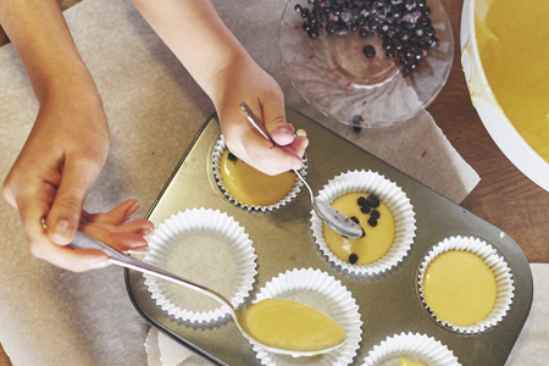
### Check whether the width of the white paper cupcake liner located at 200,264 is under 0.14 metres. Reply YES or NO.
YES

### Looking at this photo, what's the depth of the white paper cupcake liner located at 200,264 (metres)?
0.480

